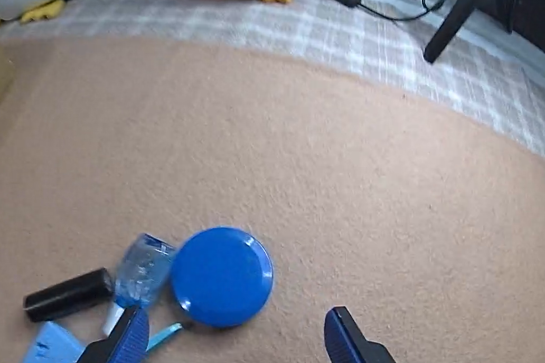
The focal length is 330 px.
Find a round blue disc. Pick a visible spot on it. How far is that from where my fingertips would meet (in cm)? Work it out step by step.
Where the fingertips would meet: pixel (237, 317), depth ≈ 12.9 cm
Round blue disc: pixel (223, 276), depth ≈ 15.7 cm
Ahead = object depth - fingertip depth = 15.7 - 12.9 = 2.8 cm
Right of the fingertips ≈ -0.7 cm
Down from the fingertips ≈ -1.3 cm
Straight-line distance = √(ahead² + right² + down²) = √(2.8² + (-0.7)² + (-1.3)²) = 3.2 cm
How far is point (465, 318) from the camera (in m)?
0.16
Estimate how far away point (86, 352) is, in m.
0.08
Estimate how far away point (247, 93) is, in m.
0.21
